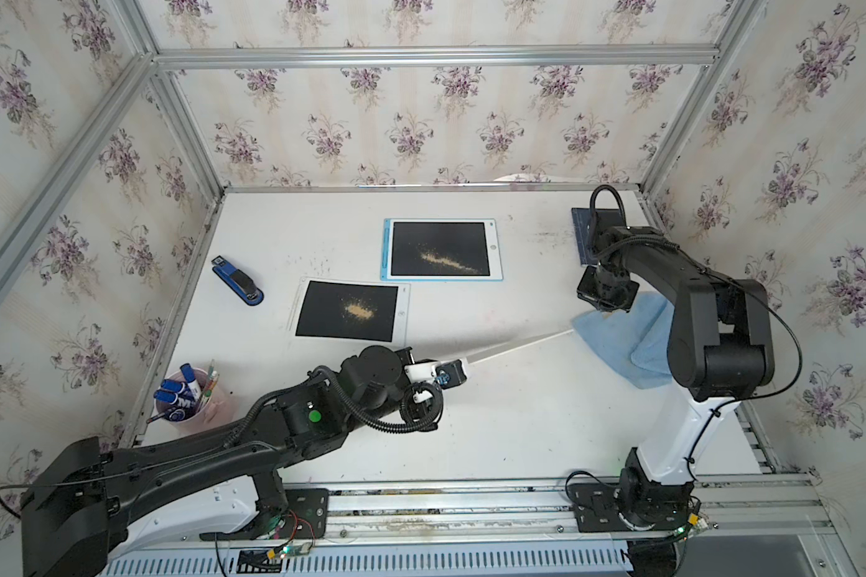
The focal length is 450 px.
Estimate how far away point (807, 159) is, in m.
0.799
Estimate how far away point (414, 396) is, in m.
0.645
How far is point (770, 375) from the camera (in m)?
0.514
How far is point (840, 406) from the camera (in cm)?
73.6
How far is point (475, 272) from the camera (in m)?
1.061
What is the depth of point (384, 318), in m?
0.984
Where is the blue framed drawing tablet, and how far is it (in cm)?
(444, 249), 110.6 cm
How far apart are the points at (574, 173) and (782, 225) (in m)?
0.508
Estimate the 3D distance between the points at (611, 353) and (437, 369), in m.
0.501
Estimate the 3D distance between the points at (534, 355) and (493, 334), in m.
0.094
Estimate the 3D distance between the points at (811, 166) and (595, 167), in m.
0.509
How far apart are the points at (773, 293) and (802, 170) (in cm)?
23.6
